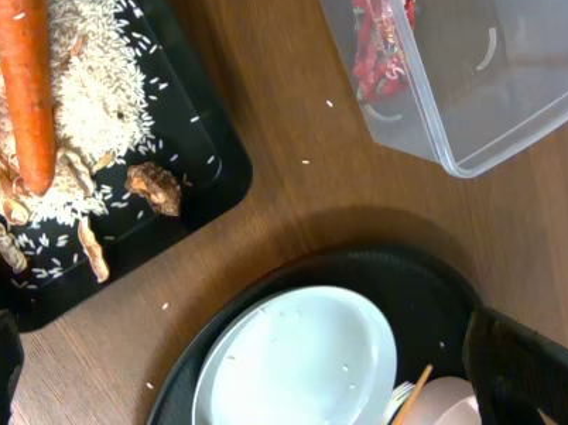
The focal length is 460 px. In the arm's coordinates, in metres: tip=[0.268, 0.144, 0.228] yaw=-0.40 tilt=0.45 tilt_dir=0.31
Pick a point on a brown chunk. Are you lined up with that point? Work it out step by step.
Brown chunk: pixel (153, 184)
Where the gripper would land: (126, 166)
Error right in the picture ≈ 0.015 m
Error up in the picture ≈ -0.010 m
Picture right, in the arm's axes = (cos(yaw), sin(yaw)) = (cos(-0.40), sin(-0.40)) = (0.921, -0.389)
Picture up, in the arm's axes = (-sin(yaw), cos(yaw)) = (0.389, 0.921)
Move = error right × picture right + error up × picture up = 0.015 × (0.921, -0.389) + (-0.010) × (0.389, 0.921) = (0.010, -0.015) m
Target = tip + move = (0.268, 0.144) + (0.010, -0.015) = (0.278, 0.129) m
Distance to move = √(0.010² + (-0.015)²) = 0.018 m
Lined up (within 0.02 m)? 0.018 < 0.02, so yes
